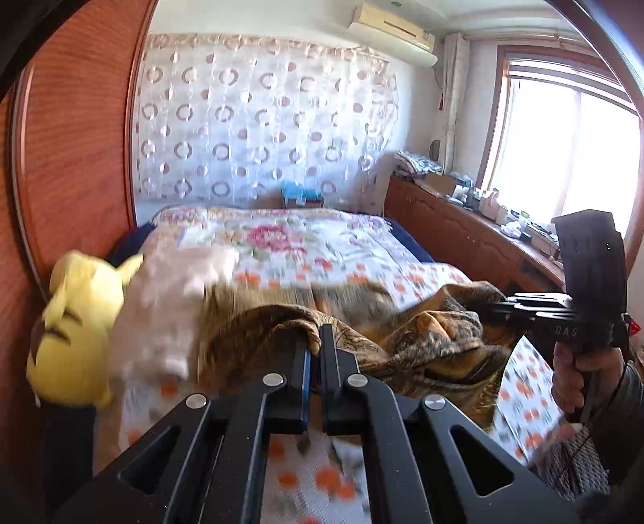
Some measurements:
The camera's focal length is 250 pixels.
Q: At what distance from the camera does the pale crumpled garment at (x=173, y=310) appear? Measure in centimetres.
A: 24.2 cm
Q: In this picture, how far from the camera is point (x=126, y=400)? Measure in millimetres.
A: 175 mm
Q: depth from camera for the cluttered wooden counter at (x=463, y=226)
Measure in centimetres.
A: 144.5 cm
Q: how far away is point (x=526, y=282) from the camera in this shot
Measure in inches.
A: 39.9 in
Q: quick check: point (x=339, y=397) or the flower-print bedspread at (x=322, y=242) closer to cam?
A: point (x=339, y=397)
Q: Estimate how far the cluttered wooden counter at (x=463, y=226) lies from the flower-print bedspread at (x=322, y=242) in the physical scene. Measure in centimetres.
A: 103.2 cm
